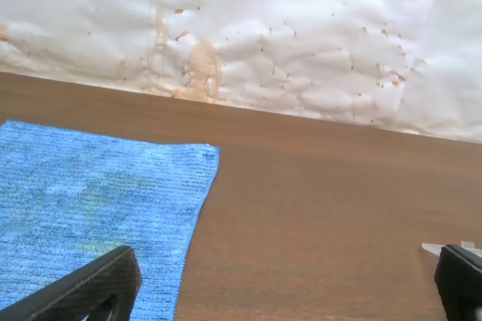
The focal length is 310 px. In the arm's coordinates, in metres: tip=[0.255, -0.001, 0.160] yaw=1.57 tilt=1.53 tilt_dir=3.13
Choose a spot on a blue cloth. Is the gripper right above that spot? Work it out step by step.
Blue cloth: at (89, 192)
Where the gripper would land: below the image
Error right in the image ≈ -0.198 m
Error up in the image ≈ 0.193 m
Image right, in the arm's axes = (cos(yaw), sin(yaw)) = (cos(1.57), sin(1.57)) = (0.001, 1.000)
Image up, in the arm's axes = (-sin(yaw), cos(yaw)) = (-1.000, 0.001)
Move = error right × image right + error up × image up = -0.198 × (0.001, 1.000) + 0.193 × (-1.000, 0.001) = (-0.193, -0.198) m
Goal = tip + move = (0.255, -0.001) + (-0.193, -0.198) = (0.062, -0.199) m
Distance to move = √((-0.193)² + (-0.198)²) = 0.277 m
Lined up (within 0.02 m)? 0.277 ≥ 0.02, so no
